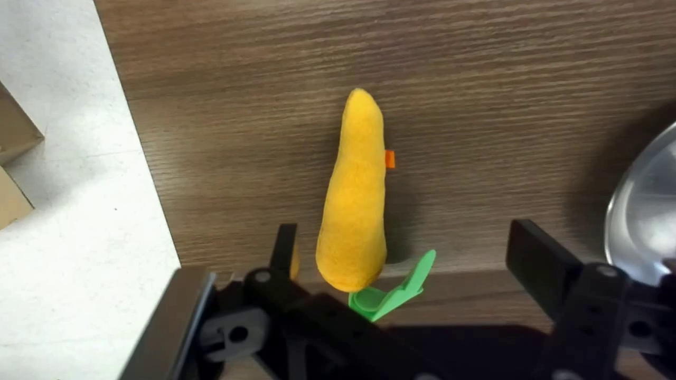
Q: Please, the length of the carrot plushie? (in inches) Leave out the unit.
A: 3.8
Q: Edge to edge, how wide is the carrot plushie? (in inches) Leave out the unit.
A: 1.2
Q: I want to know how far the carrot plushie at pixel (356,200) is from the pan at pixel (646,206). (in inches) Leave out the unit.
A: 6.4
